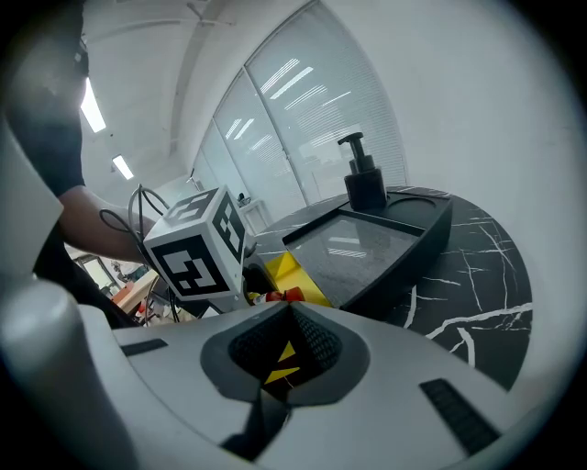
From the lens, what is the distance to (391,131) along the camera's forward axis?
29.79 inches

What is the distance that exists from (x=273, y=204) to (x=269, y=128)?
40.82 inches

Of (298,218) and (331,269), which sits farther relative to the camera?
(298,218)

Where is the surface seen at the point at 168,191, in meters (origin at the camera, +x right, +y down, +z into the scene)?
(-3.809, -1.279, 3.242)

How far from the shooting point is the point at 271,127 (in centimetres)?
131.5

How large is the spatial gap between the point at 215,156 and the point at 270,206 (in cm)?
158.7

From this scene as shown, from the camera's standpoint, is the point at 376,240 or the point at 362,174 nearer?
the point at 376,240

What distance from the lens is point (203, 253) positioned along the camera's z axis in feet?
0.290

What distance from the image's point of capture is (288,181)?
5.397ft

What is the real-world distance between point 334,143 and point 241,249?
131.5 centimetres

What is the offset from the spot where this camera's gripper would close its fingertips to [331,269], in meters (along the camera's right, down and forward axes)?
(0.056, -0.006, 0.069)

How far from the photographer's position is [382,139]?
835 millimetres

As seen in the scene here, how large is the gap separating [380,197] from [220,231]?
25.1cm

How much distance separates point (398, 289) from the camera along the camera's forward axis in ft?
0.440

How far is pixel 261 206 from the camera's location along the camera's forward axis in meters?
2.254

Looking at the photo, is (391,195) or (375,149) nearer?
(391,195)

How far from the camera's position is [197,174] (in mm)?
3303

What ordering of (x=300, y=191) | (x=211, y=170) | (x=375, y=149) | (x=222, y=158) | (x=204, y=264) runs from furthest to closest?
(x=211, y=170) > (x=222, y=158) > (x=300, y=191) > (x=375, y=149) > (x=204, y=264)

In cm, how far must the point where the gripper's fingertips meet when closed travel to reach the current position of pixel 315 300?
12.3

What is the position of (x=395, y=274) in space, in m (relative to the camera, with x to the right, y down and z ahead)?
(0.104, 0.042, 0.120)

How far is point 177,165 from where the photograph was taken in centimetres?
309.4

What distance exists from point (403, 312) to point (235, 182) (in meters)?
2.744

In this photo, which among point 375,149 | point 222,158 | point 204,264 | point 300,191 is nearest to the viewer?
point 204,264

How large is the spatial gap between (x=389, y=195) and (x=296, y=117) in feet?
4.467

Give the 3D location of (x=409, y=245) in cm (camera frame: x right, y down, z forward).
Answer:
(14.5, 1.5, 14.5)

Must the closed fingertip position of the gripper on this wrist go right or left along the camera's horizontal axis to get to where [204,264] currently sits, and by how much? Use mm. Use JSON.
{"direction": "left", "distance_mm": 60}

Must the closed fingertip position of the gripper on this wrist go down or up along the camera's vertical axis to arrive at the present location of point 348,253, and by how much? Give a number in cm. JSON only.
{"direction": "up", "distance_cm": 2.4}
